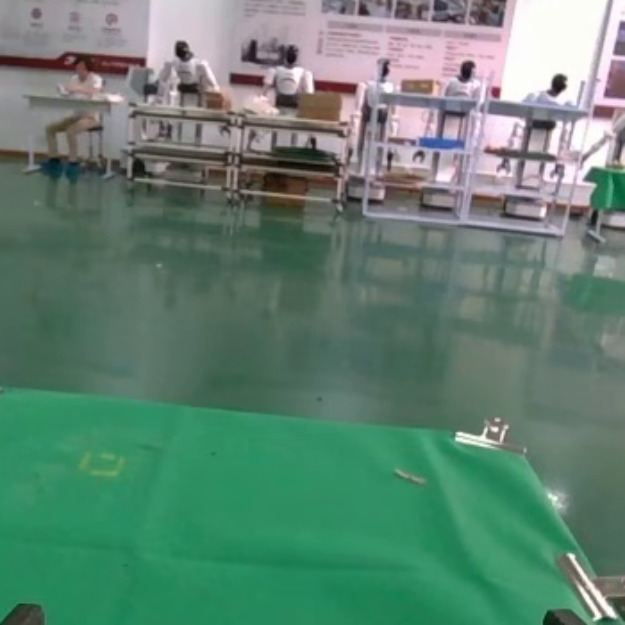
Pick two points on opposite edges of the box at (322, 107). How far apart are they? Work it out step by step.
Actual size ≈ 39.8 cm
Edges: (297, 107), (341, 107)
Apparent size = 341 − 297 = 44 px
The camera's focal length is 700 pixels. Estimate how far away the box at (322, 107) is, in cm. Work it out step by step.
Distance = focal length × actual size ÷ apparent size = 700 × 39.8 ÷ 44 = 633.2 cm
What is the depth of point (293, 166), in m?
6.234
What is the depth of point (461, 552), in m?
0.580
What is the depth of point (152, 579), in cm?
51.5
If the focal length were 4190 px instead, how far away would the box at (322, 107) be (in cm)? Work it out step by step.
Distance = focal length × actual size ÷ apparent size = 4190 × 39.8 ÷ 44 = 3790.0 cm
